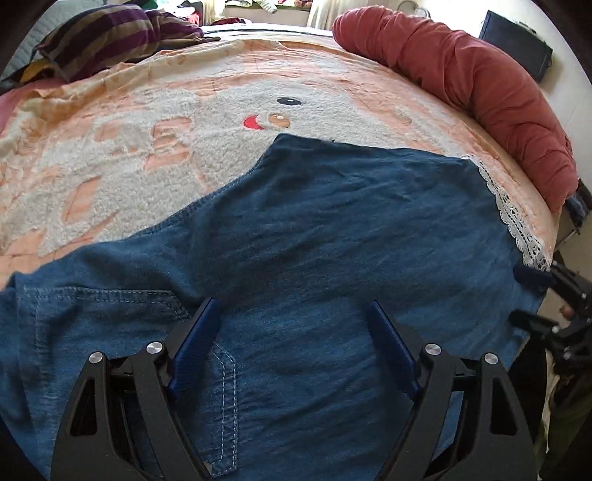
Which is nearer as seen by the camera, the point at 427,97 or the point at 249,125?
the point at 249,125

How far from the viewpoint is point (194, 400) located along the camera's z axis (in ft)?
0.254

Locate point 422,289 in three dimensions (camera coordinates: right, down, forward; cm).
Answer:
(7.8, 2.7, 12.1)

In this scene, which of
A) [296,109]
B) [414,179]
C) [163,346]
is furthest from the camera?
[296,109]

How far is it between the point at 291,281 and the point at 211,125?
193mm

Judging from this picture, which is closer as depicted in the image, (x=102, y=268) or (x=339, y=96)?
(x=102, y=268)

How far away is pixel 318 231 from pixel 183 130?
0.608 feet

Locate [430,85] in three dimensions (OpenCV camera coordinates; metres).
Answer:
(0.423, -0.491, 0.477)

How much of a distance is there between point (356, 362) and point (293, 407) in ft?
0.122

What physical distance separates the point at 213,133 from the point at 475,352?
286mm

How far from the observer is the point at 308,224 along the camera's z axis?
13.5 centimetres

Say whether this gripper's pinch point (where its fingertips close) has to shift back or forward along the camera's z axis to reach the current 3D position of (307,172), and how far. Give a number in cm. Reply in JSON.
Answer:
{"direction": "forward", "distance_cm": 2.2}

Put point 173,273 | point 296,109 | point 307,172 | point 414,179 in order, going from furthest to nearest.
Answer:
point 296,109 > point 414,179 > point 307,172 > point 173,273

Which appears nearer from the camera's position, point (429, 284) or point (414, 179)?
point (429, 284)

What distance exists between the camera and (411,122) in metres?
0.300

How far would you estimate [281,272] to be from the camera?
0.383 feet

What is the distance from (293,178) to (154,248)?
0.098 m

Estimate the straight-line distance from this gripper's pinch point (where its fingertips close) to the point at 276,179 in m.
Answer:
0.080

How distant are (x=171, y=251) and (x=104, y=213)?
8.8cm

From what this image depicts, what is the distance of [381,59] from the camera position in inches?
21.64

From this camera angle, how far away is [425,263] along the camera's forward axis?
0.428 ft

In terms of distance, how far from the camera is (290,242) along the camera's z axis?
0.126 meters

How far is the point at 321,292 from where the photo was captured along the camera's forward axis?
0.114 metres

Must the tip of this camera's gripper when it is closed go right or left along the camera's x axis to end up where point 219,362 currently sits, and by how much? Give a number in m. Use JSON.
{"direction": "left", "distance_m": 0.034}

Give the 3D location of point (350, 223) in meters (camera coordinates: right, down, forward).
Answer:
(0.035, -0.013, 0.139)

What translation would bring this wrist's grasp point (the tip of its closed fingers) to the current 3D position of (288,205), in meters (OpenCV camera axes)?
(-0.003, -0.059, 0.008)

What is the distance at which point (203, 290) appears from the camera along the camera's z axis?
4.14 inches
